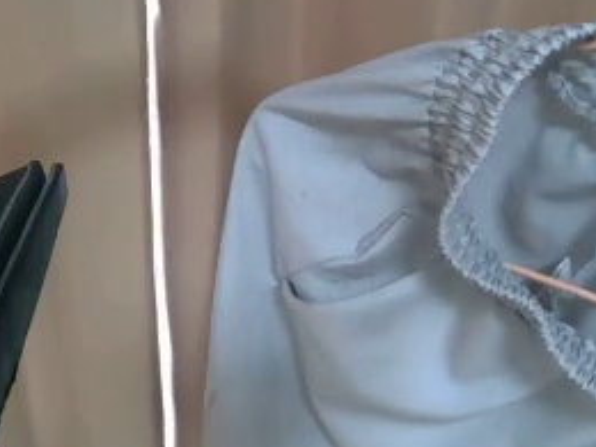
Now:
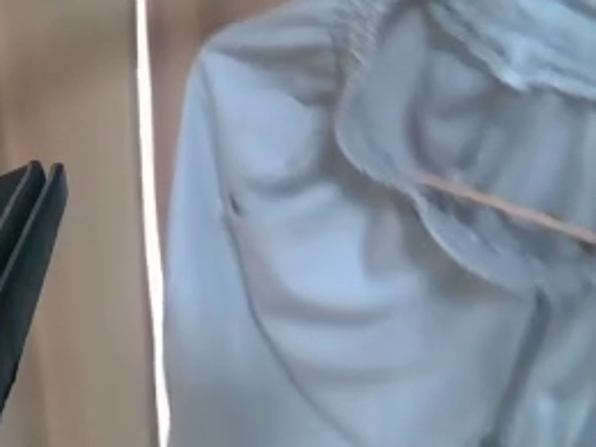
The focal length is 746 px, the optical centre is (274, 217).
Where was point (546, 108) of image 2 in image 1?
out of view
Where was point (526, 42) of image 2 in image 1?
out of view
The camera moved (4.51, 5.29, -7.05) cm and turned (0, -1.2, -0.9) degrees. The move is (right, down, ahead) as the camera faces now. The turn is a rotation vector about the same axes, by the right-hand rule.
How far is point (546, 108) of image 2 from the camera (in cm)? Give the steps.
In image 1: out of view, so can't triangulate
Depth ≈ 35.1 cm
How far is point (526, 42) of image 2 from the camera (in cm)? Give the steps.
In image 1: out of view, so can't triangulate
Depth ≈ 35.2 cm
